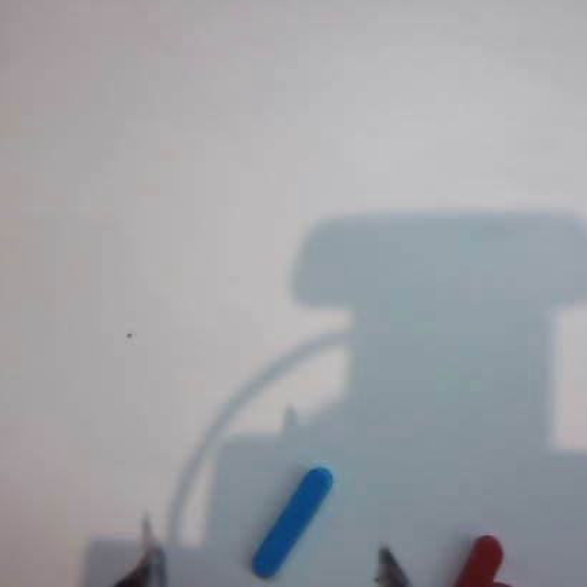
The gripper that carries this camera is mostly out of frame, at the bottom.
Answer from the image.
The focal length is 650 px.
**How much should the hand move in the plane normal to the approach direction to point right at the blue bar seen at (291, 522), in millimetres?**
left: 2 and down: 58

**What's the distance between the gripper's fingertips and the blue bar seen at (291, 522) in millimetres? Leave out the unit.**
82

